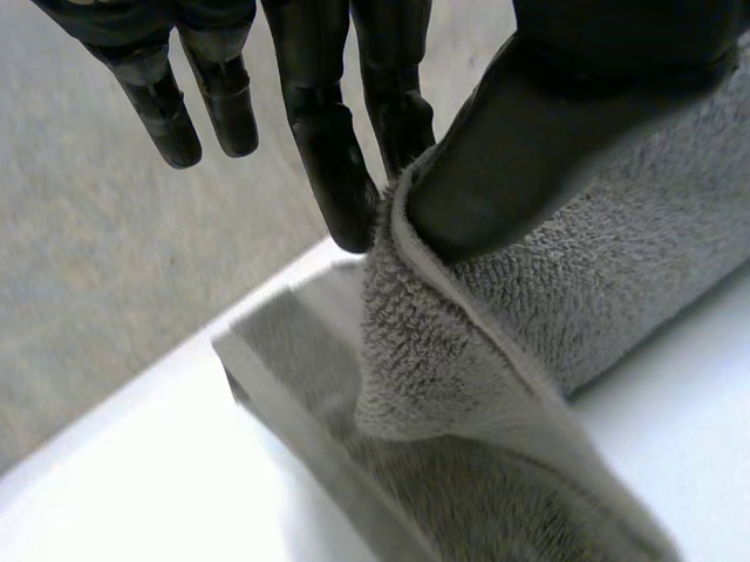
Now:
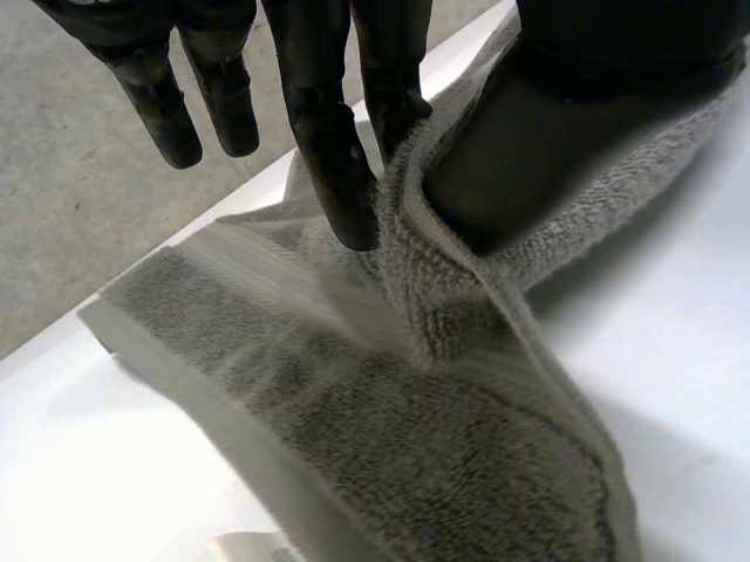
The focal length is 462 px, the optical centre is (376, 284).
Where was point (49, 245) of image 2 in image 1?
[145, 297]
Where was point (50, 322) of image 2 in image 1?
[139, 371]
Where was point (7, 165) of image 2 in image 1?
[117, 224]
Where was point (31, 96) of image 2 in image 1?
[143, 163]
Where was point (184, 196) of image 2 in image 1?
[267, 252]
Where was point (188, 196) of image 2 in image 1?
[270, 252]
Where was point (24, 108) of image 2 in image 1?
[136, 173]
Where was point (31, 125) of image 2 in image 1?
[140, 189]
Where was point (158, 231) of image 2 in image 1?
[242, 285]
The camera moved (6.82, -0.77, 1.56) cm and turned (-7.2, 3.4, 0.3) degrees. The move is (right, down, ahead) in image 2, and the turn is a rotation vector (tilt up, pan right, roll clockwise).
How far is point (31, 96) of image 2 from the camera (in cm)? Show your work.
In image 1: (143, 163)
Lens distortion: small
With the camera's turn undone = (143, 163) rotated by (7.2, -3.4, -0.3) degrees = (96, 95)
Shift in x = 96 - 31 = 65 px
Pixels from centre = 96 - 376 = -280 px
Depth = (focal length * move right - pixels from centre * move ahead) / shift = (462 * 6.82 - (-280) * 1.56) / 65 = (3150.84 - (-436.8)) / 65 = 3587.64 / 65 = 55.2 cm
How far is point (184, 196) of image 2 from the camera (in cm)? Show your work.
In image 1: (267, 252)
Lens distortion: small
With the camera's turn undone = (267, 252) rotated by (7.2, -3.4, -0.3) degrees = (235, 192)
Shift in x = 235 - 184 = 51 px
Pixels from centre = 235 - 376 = -141 px
Depth = (focal length * move right - pixels from centre * move ahead) / shift = (462 * 6.82 - (-141) * 1.56) / 51 = (3150.84 - (-219.96)) / 51 = 3370.8 / 51 = 66.1 cm
